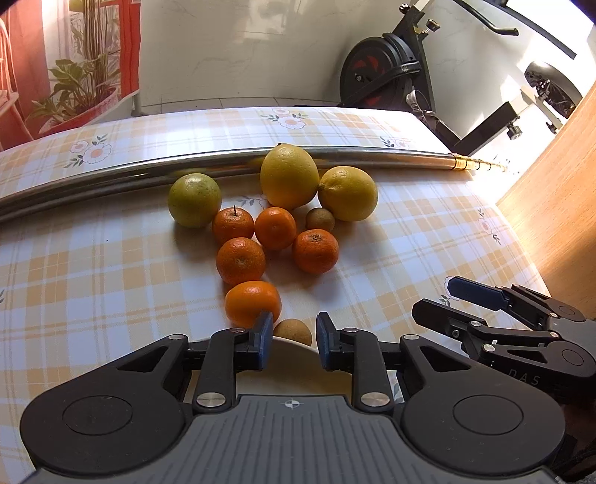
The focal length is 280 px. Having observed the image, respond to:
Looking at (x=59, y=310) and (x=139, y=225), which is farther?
(x=139, y=225)

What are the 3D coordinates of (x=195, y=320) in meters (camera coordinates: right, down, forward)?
(-0.074, 0.052, 0.199)

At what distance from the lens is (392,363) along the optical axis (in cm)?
9.0

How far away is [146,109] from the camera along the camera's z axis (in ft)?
3.487

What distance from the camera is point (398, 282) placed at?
0.867 ft

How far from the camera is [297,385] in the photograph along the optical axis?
7.26 inches

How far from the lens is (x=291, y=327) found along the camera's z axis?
19.3 centimetres

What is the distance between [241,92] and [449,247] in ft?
4.411

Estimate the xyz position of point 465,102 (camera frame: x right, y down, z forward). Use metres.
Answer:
(0.761, -0.663, 0.921)

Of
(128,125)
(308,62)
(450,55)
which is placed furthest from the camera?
(308,62)

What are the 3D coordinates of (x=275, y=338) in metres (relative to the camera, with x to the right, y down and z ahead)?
(-0.012, 0.057, 0.178)

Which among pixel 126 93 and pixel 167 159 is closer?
pixel 167 159

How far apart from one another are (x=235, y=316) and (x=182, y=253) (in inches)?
3.16

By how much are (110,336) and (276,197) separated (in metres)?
0.188

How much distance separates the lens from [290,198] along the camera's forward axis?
25.4 cm

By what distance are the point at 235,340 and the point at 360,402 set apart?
5.4 centimetres

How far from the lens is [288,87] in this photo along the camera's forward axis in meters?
1.329

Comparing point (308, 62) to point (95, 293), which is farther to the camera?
point (308, 62)

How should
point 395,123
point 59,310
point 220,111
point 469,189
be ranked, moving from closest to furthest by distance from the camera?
1. point 59,310
2. point 220,111
3. point 469,189
4. point 395,123

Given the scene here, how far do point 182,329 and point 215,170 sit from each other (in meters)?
0.156

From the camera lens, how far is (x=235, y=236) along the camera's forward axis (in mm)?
225

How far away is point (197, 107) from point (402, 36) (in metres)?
1.003

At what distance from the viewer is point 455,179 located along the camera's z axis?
0.409 metres
